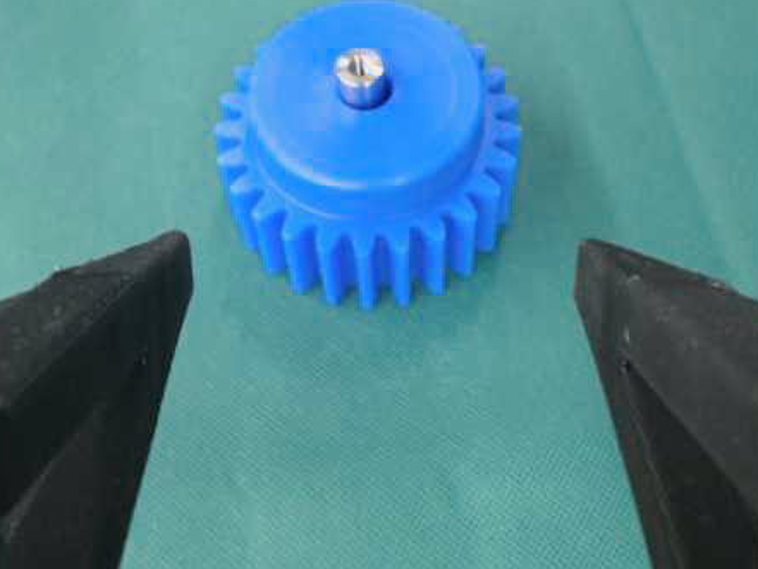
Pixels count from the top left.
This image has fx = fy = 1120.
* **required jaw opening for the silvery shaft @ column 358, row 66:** 1.2 cm
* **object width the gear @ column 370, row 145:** 7.8 cm
